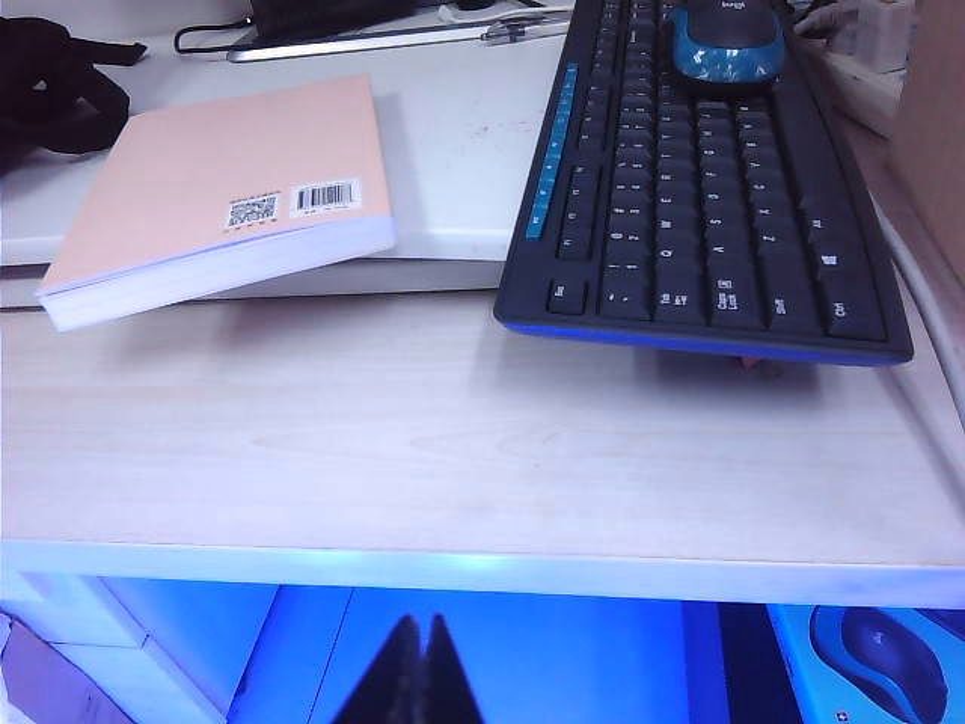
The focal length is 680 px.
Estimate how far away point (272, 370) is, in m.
0.356
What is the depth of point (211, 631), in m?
0.899
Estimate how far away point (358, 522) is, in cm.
27.3
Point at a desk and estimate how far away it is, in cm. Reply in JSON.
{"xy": [454, 436], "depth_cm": 30.0}
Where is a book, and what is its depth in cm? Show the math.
Pixel: (225, 189)
Edge pixels: (68, 231), (380, 153)
Apparent span = sqrt((380 - 68)^2 + (231 - 153)^2) = 322 px
Real span: about 16.0 cm
Distance = focal length * real span / apparent span = 680 * 16.0 / 322 = 33.8 cm
